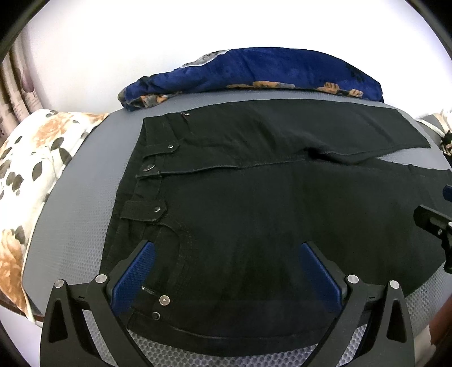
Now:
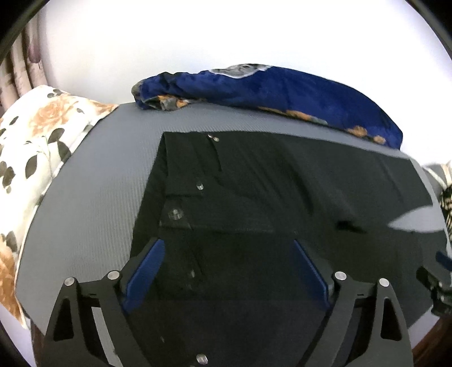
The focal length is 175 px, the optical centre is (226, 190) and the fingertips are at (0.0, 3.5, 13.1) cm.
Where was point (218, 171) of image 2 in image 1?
[188, 135]
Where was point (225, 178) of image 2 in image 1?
[194, 138]
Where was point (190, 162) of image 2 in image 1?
[164, 133]
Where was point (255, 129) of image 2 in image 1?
[224, 102]
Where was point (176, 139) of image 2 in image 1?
[154, 121]
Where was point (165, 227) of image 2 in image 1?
[139, 178]
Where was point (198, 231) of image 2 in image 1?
[169, 180]
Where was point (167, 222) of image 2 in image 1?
[142, 174]
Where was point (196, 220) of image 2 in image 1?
[165, 168]
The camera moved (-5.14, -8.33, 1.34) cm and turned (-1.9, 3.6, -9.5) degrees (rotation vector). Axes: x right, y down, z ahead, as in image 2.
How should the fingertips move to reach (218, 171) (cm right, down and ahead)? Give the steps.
Match in image 1: (188, 135)
Lens distortion: too large to triangulate
Depth by eye: about 25.2 cm
Right of the camera: about -1.3 cm
Down from the camera: about -2.8 cm
Offset = (right, down, depth) - fingertips = (-1.3, -2.8, 25.2) - (0.0, 3.5, 13.1) = (-1.3, -6.3, 12.1) cm
If I closed now, would that point be between the fingertips? no
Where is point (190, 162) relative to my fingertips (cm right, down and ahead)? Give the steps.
Match in image 1: (164, 133)
Lens distortion: too large to triangulate
Depth by eye: about 25.4 cm
Right of the camera: about -5.4 cm
Down from the camera: about -4.2 cm
Offset = (right, down, depth) - fingertips = (-5.4, -4.2, 25.4) - (0.0, 3.5, 13.1) = (-5.4, -7.7, 12.3) cm
If I closed now, would that point be between the fingertips? no
